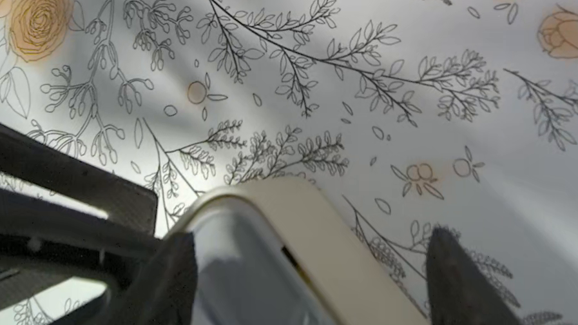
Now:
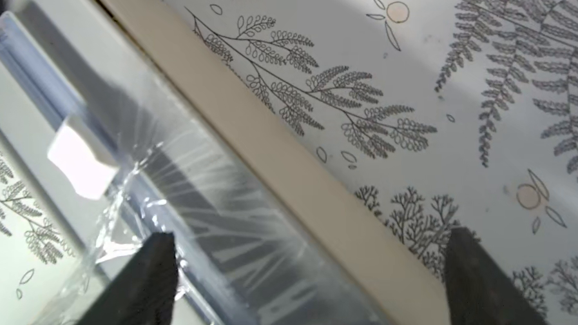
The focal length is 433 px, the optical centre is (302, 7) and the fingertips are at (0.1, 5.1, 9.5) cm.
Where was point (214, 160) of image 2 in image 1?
out of view
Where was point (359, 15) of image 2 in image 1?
[575, 248]
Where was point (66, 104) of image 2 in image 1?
out of view
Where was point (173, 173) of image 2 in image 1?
out of view
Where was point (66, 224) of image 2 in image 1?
out of view
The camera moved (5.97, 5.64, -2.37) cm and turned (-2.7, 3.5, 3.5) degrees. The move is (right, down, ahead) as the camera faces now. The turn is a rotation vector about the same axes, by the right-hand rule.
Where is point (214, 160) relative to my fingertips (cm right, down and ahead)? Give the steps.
In image 1: out of view, so can't triangulate
Estimated depth ~ 10.6 cm
Right of the camera ~ -2.2 cm
Down from the camera ~ 3.5 cm
From the fingertips = (right, down, depth) - fingertips = (-2.2, 3.5, 10.6) - (0.1, 5.1, 9.5) = (-2.3, -1.6, 1.1) cm
Between the fingers? no
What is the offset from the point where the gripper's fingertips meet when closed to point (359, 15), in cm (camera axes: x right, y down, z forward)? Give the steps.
In image 1: (575, 248)
Lens distortion: small
Without the rotation = (575, 248) rotated by (2.7, -3.5, -3.5) degrees = (546, 199)
Shift in x = 546 - 359 = 187 px
Pixels from centre = 546 - 302 = 244 px
Depth = (focal length * move right - pixels from centre * move ahead) / shift = (433 * 5.97 - 244 * (-2.37)) / 187 = (2585.01 - (-578.28)) / 187 = 3163.29 / 187 = 16.9 cm
Right of the camera = (x - centre x) * depth / focal length = (359 - 302) * 16.9 / 433 = 2.2 cm
Down from the camera = (y - centre y) * depth / focal length = (15 - 7) * 16.9 / 433 = 0.3 cm
From the fingertips = (right, down, depth) - fingertips = (2.2, 0.3, 16.9) - (0.1, 5.1, 9.5) = (2.1, -4.8, 7.4) cm
Between the fingers? no
